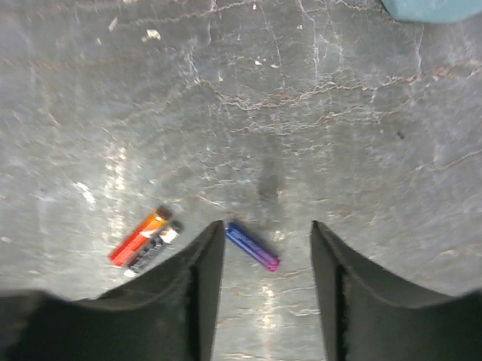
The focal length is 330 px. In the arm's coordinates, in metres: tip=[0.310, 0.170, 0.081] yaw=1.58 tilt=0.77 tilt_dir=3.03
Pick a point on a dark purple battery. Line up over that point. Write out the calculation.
Dark purple battery: pixel (235, 234)
Spot straight below the gripper: (253, 202)
Offset right in the picture ≈ -0.012 m
Offset up in the picture ≈ -0.020 m
Picture right, in the arm's axes = (cos(yaw), sin(yaw)) = (cos(1.58), sin(1.58)) = (-0.009, 1.000)
Picture up, in the arm's axes = (-sin(yaw), cos(yaw)) = (-1.000, -0.009)
Move = offset right × picture right + offset up × picture up = -0.012 × (-0.009, 1.000) + (-0.020) × (-1.000, -0.009) = (0.020, -0.012) m
Goal = tip + move = (0.310, 0.170) + (0.020, -0.012) = (0.330, 0.158) m
Distance to move = √(0.020² + (-0.012)²) = 0.023 m
Lined up before moving (within 0.02 m)? 0.023 ≥ 0.02, so no
